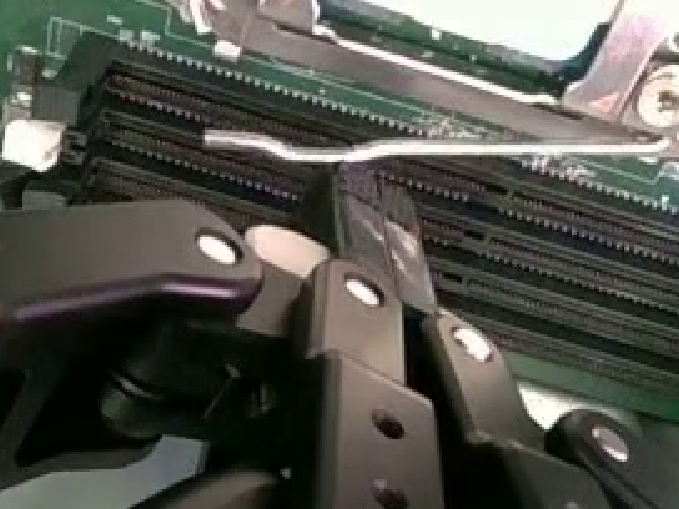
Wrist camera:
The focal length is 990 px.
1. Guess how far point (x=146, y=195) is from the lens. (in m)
0.178 m
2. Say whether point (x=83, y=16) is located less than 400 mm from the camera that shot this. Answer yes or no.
yes
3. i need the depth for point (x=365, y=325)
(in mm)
116 mm
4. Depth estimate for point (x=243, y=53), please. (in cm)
16.3 cm
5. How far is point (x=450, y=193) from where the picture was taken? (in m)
0.176 m
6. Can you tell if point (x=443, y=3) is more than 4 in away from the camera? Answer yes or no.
yes
